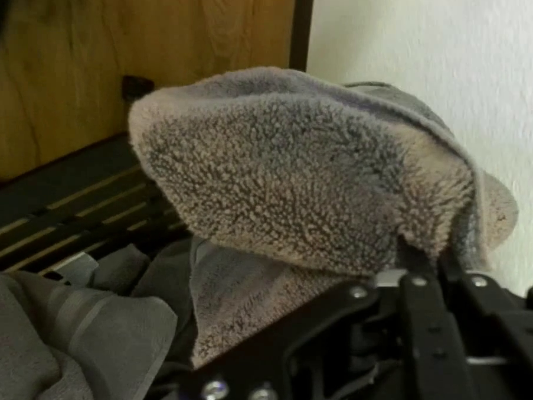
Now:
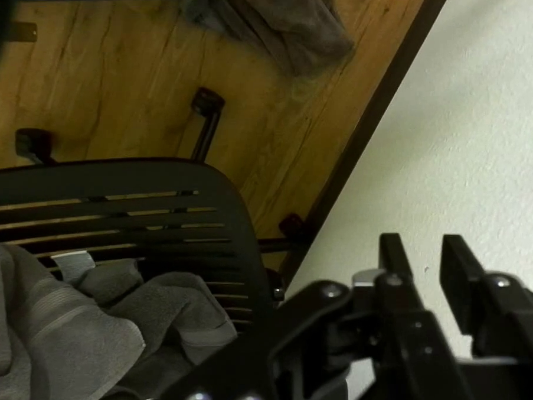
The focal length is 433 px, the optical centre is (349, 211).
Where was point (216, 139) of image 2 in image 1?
hidden
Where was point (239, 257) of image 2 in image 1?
hidden
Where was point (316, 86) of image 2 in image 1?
[238, 39]
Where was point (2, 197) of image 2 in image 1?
out of view
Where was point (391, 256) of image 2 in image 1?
on the gripper
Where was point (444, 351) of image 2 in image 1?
on the gripper
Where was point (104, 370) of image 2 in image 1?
[149, 347]
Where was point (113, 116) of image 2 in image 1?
[51, 140]
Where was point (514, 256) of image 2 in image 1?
[476, 95]
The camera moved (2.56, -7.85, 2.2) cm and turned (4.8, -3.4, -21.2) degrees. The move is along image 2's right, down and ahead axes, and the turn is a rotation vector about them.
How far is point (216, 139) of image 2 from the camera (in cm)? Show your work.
Same point in image 1: hidden, so can't triangulate
Depth by eye ≈ 110.4 cm
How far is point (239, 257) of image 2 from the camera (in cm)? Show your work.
Same point in image 1: hidden, so can't triangulate
Depth by eye ≈ 65.8 cm
